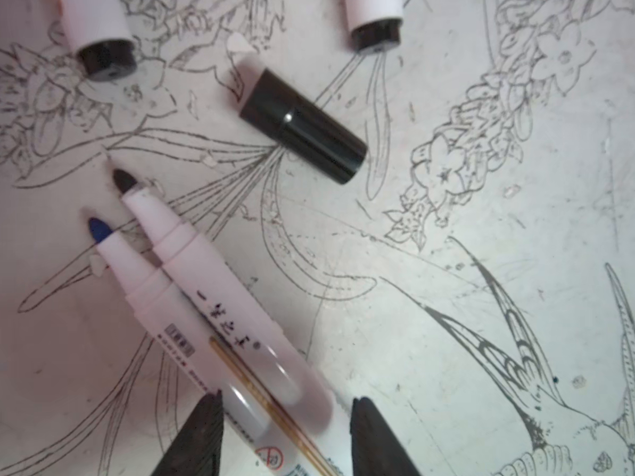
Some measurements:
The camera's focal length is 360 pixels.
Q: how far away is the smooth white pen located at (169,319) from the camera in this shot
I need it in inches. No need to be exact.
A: 4 in
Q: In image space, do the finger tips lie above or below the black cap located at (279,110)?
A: Below
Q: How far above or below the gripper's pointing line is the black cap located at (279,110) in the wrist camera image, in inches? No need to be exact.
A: Up: 3 in
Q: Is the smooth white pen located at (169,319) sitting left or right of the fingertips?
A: Left
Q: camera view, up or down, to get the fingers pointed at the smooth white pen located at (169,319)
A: Up
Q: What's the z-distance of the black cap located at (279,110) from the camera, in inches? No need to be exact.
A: 4 in
